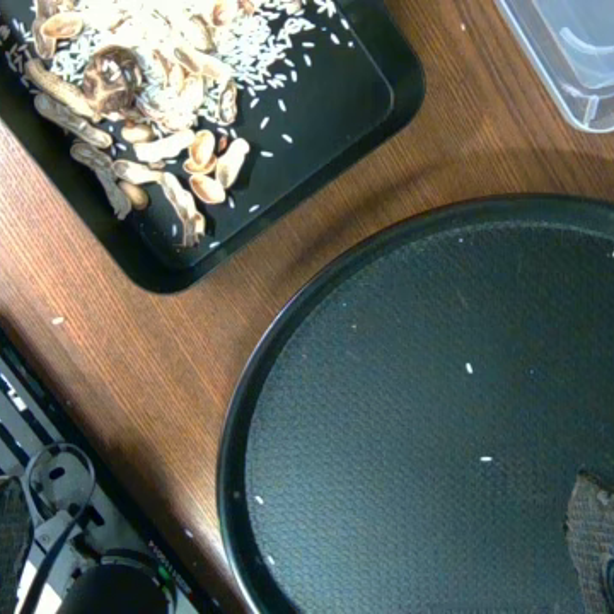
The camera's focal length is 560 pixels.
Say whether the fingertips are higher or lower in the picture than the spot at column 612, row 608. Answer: higher
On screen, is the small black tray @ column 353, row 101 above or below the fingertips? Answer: above
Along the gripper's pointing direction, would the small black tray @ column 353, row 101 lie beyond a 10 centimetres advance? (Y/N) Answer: Y
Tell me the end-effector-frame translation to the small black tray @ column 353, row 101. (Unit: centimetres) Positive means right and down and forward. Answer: [2.7, -3.9, 26.8]
